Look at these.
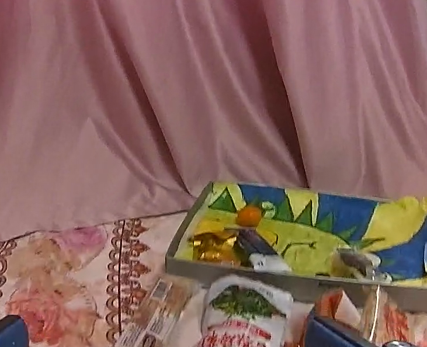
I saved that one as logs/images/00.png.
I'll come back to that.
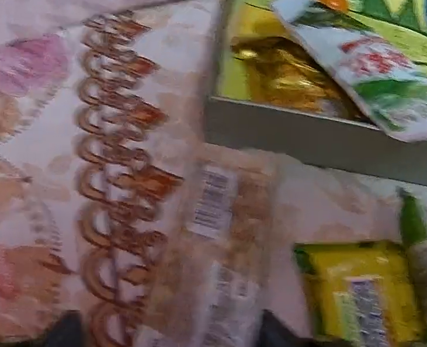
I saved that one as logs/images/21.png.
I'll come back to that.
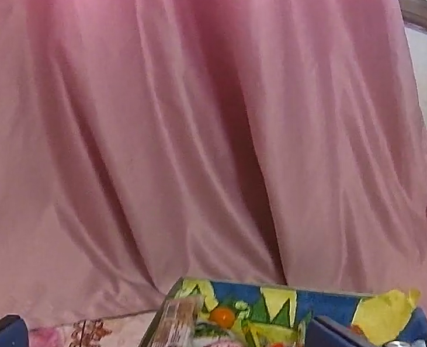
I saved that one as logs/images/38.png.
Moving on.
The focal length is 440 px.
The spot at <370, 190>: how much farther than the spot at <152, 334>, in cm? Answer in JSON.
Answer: {"value_cm": 21.1}
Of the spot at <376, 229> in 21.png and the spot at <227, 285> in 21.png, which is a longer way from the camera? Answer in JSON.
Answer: {"value": "spot at <376, 229> in 21.png"}
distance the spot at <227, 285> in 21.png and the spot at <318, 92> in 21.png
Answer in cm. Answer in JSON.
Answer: {"value_cm": 14.3}
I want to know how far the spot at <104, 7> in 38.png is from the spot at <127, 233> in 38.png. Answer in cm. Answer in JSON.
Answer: {"value_cm": 34.0}
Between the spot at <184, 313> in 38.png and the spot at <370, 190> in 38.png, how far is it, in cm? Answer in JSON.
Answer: {"value_cm": 39.2}
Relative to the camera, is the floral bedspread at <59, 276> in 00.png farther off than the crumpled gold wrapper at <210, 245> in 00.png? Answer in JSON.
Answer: {"value": false}
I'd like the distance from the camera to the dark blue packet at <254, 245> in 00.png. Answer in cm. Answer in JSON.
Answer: {"value_cm": 52.8}
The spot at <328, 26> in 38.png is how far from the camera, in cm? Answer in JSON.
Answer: {"value_cm": 68.2}
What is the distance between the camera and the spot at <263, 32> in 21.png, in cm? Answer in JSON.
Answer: {"value_cm": 29.6}
